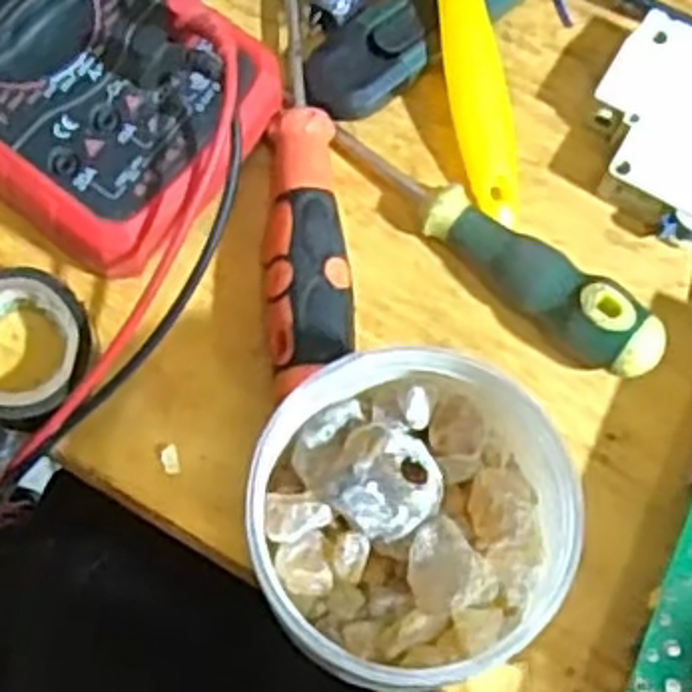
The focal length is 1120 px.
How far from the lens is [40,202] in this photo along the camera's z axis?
0.330 m

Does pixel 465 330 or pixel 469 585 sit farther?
pixel 465 330

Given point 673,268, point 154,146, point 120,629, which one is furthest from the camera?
point 120,629

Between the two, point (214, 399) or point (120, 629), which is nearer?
point (214, 399)

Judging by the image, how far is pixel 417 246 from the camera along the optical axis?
1.207 ft

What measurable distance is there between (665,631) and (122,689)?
0.720 ft

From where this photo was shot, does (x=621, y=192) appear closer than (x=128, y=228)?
No

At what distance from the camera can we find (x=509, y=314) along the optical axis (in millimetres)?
362

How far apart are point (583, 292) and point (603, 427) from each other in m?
0.044

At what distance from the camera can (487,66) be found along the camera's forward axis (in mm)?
369

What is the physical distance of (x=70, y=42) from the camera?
340mm

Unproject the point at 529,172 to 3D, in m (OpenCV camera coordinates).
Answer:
(0.062, -0.059, 0.378)

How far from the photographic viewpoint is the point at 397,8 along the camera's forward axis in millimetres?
379

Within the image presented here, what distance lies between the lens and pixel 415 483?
0.308m

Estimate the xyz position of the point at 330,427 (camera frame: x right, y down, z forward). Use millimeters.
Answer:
(-5, 23, 321)

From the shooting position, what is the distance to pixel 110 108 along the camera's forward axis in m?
0.337

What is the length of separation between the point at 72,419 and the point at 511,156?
0.164 metres

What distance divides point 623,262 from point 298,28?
0.447 feet

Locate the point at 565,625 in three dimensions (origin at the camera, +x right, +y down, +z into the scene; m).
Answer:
(0.063, 0.080, 0.331)

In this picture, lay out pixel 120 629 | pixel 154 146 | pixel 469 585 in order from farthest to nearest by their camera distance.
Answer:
pixel 120 629, pixel 154 146, pixel 469 585

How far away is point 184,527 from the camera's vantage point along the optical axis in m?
0.340

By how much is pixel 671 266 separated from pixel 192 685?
0.758ft

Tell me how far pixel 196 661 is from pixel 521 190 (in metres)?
0.212
